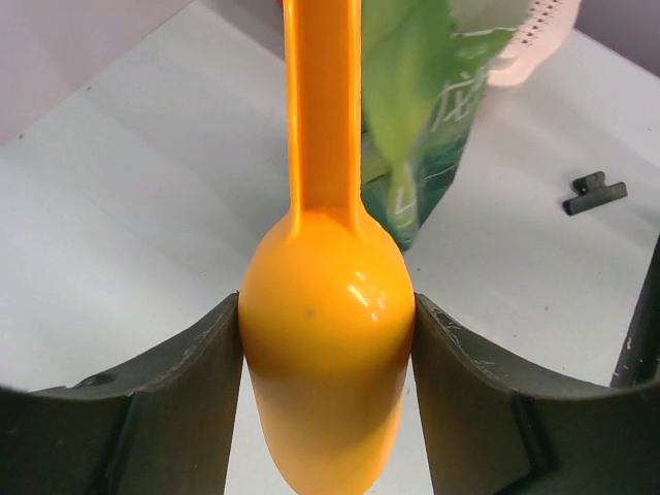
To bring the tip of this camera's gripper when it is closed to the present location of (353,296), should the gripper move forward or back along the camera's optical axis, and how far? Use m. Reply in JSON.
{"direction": "back", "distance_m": 0.034}

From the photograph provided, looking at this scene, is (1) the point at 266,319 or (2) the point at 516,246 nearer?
(1) the point at 266,319

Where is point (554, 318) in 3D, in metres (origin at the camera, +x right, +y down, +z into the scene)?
(0.257, 0.085, 0.469)

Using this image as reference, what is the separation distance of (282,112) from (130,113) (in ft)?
0.59

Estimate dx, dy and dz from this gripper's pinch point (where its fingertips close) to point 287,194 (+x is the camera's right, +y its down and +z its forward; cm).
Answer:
(-5.6, -7.9, 31.7)

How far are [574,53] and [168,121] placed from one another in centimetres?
63.3

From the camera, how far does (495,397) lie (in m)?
0.07

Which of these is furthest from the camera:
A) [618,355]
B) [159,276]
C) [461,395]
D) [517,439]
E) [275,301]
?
[618,355]

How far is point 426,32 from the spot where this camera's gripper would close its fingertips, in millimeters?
188

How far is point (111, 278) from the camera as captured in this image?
15.70 inches

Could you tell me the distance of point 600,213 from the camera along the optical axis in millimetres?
536

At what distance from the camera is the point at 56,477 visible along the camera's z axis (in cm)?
5.0

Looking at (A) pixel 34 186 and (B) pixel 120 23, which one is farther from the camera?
(B) pixel 120 23

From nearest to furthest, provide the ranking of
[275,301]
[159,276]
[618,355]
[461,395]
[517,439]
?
[517,439] < [461,395] < [275,301] < [159,276] < [618,355]

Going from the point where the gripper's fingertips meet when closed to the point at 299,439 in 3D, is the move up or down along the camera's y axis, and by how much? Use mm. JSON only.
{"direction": "down", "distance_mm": 48}

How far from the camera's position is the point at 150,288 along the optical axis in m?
0.40

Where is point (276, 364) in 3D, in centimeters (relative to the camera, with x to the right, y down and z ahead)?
(-1.8, 3.6, 12.2)

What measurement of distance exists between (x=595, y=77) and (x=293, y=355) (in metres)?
0.73

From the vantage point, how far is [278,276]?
11.9 cm

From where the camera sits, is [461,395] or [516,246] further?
[516,246]

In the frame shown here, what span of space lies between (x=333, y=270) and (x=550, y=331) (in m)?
0.44

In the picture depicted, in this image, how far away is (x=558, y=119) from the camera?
586 millimetres

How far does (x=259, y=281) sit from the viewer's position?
12.2 centimetres

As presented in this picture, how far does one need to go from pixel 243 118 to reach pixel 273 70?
3.45 inches

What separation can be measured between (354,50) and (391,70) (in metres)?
0.13

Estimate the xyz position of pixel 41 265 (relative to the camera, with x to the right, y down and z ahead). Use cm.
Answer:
(-29.4, 1.9, 39.2)

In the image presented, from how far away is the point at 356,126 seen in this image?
113 mm
